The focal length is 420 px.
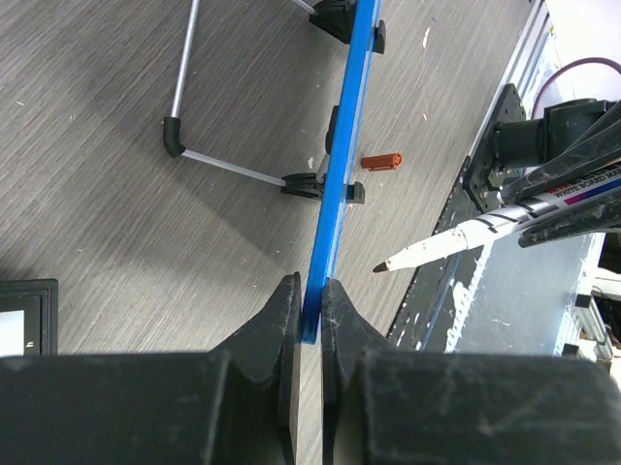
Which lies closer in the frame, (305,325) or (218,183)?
(305,325)

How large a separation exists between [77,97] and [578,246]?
3.037 feet

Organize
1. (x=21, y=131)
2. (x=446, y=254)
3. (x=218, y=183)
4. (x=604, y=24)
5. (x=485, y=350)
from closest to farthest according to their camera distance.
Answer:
(x=446, y=254), (x=21, y=131), (x=218, y=183), (x=485, y=350), (x=604, y=24)

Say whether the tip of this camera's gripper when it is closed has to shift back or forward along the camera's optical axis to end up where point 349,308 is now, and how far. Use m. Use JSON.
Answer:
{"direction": "back", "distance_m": 0.040}

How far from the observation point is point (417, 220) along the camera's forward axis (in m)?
0.475

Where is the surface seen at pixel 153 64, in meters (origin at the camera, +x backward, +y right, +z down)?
(-0.273, -0.102, -0.109)

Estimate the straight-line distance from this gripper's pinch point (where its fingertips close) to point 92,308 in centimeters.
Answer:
17.0

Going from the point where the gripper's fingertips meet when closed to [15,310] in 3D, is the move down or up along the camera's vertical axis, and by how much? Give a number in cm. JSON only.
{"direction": "down", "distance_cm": 2.1}

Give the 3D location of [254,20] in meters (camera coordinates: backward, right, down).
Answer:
(-0.322, -0.043, -0.163)

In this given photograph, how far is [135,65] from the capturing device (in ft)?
0.871

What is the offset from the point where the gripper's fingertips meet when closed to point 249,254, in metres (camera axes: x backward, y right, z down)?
(-0.178, -0.046, -0.002)

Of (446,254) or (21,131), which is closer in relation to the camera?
(446,254)

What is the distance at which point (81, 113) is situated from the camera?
0.807 feet

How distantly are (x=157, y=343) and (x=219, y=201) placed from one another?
0.107m

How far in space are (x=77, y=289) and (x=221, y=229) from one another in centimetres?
10.2

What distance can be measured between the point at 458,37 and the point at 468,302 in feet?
1.114

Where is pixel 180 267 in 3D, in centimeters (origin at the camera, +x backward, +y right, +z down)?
(-29.0, -8.9, 2.4)

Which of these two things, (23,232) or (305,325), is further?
(23,232)

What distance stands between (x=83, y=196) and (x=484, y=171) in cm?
48.2

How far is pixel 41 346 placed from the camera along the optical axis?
0.219 m

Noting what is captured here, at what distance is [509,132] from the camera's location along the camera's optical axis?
0.554 m

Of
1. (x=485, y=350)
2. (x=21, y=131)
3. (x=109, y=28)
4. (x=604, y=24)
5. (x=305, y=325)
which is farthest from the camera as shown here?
(x=604, y=24)

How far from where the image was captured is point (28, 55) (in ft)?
0.748

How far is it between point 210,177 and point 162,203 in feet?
0.131

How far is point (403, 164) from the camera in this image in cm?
45.3

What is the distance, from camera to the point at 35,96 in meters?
0.231

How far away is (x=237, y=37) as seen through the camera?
313 mm
